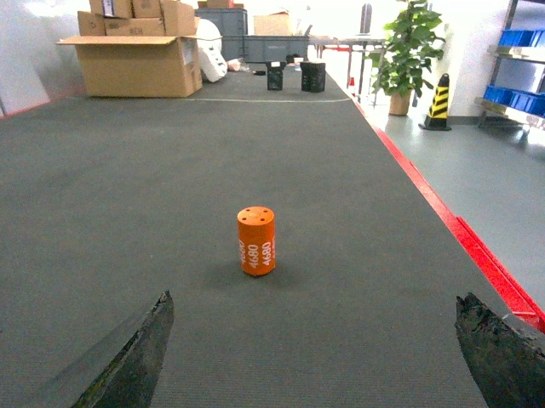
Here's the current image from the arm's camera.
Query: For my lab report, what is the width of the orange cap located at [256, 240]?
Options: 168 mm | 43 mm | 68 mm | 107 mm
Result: 43 mm
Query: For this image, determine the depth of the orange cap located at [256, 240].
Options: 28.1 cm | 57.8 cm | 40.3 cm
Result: 40.3 cm
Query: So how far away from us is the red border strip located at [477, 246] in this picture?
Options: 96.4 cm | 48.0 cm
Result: 48.0 cm
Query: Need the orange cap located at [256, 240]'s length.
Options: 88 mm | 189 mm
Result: 88 mm
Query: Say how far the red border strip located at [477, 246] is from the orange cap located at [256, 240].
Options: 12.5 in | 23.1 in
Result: 12.5 in
